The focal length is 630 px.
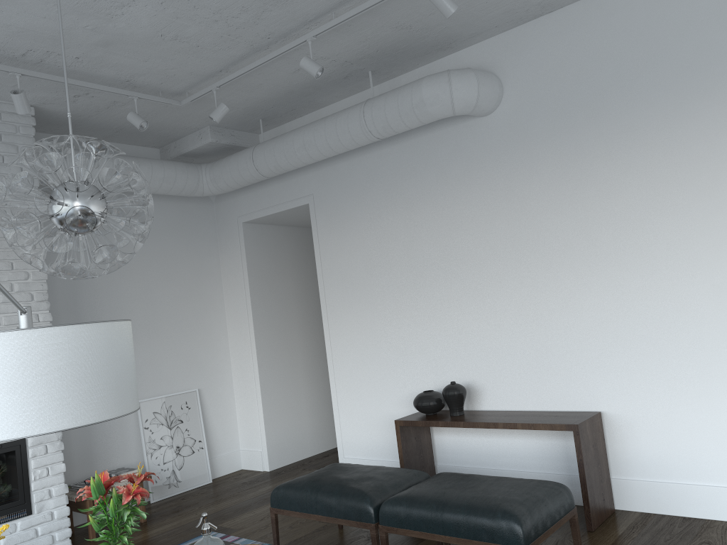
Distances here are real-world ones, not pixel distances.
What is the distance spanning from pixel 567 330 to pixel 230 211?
3.61 m

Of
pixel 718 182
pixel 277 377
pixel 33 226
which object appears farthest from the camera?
pixel 277 377

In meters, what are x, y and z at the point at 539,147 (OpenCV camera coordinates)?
(1.18, -0.83, 4.22)

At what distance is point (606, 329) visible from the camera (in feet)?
13.0

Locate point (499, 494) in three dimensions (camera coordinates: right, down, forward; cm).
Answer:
(65, 107, 302)

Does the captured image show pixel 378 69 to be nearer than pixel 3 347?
No

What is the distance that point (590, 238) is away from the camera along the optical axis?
4019 millimetres

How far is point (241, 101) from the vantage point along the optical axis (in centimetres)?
509

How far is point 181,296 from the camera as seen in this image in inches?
239

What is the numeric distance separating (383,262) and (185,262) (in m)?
2.17

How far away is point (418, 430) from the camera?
469 cm

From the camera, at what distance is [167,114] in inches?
204

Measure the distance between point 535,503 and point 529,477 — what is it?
57.6 inches

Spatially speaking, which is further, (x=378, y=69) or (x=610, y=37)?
(x=378, y=69)

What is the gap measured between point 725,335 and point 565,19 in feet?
7.18

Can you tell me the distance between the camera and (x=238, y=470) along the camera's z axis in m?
6.29

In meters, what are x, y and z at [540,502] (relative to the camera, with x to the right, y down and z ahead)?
(0.83, 1.08, 2.97)

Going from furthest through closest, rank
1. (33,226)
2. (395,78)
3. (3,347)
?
(395,78)
(33,226)
(3,347)

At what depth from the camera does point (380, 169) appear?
5.10 meters

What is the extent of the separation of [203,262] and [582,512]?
412 centimetres

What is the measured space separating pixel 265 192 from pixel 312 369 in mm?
1970

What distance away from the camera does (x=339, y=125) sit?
4.78m

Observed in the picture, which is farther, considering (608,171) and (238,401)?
(238,401)
